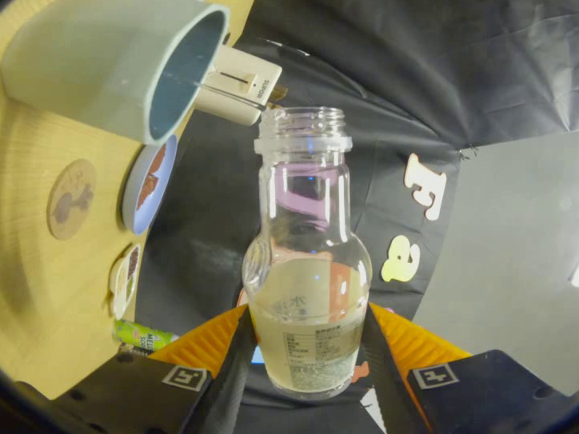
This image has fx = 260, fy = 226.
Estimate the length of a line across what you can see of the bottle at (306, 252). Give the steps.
Real size ~ 5.5 cm
Opposite edges: (248, 246), (370, 259)
Apparent size = sqrt((370 - 248)**2 + (259 - 246)**2) = 123 px
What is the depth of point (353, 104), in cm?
114.0
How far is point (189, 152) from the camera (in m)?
0.799
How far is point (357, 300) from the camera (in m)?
0.108
